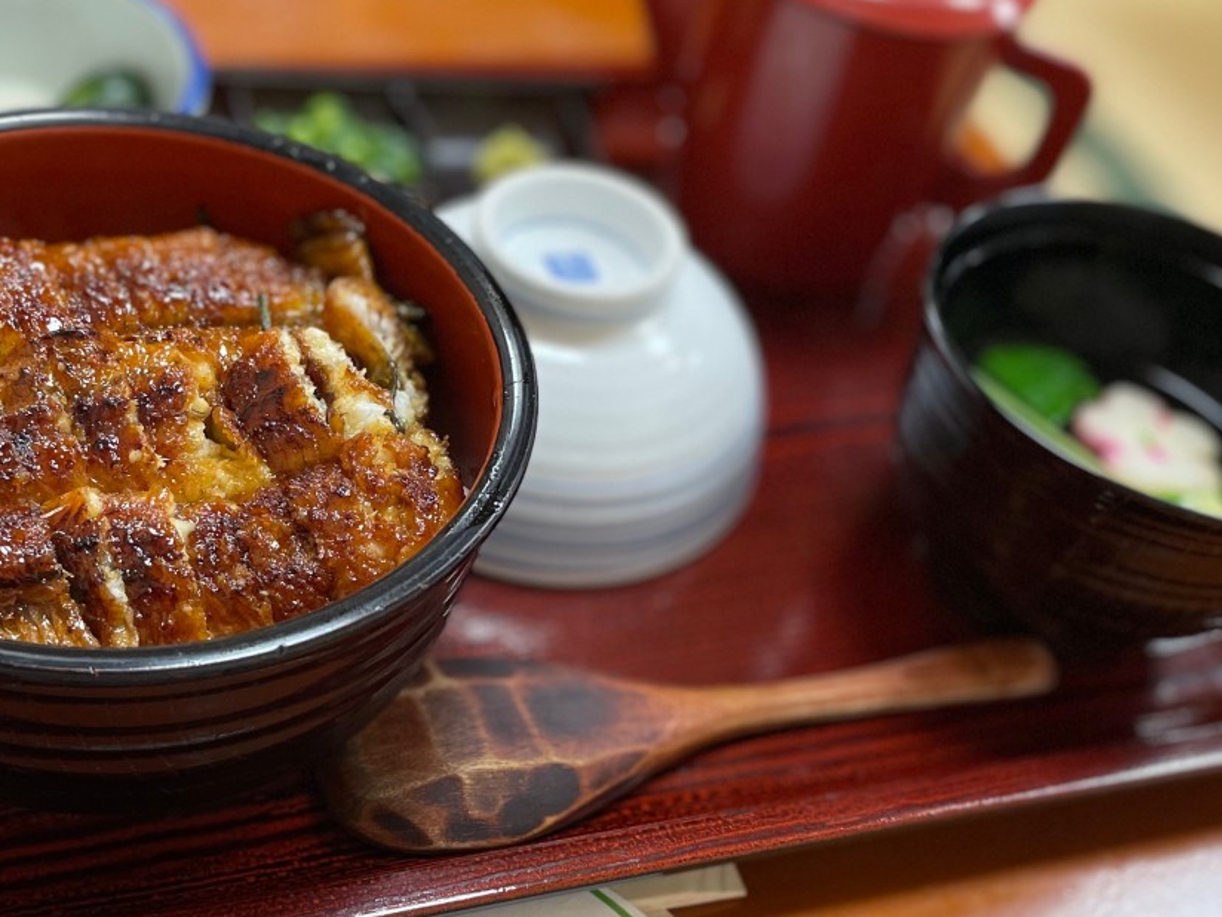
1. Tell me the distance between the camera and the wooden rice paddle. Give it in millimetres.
455 mm
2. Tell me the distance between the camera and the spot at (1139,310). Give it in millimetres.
545 mm
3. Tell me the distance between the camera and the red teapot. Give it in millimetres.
559 mm
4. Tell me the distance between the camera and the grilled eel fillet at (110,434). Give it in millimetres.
422 mm
